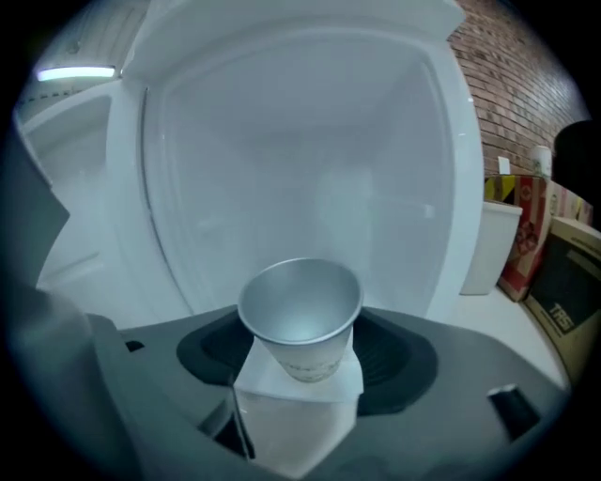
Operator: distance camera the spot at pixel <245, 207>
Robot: 26.7 centimeters
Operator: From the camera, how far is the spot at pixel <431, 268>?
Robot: 21.3 centimeters
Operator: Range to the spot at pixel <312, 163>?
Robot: 22.3 centimeters
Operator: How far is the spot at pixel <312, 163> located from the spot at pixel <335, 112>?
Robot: 9.8 centimeters
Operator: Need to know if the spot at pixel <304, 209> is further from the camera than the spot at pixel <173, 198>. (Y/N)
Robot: N
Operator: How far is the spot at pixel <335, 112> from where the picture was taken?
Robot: 18.3 centimeters
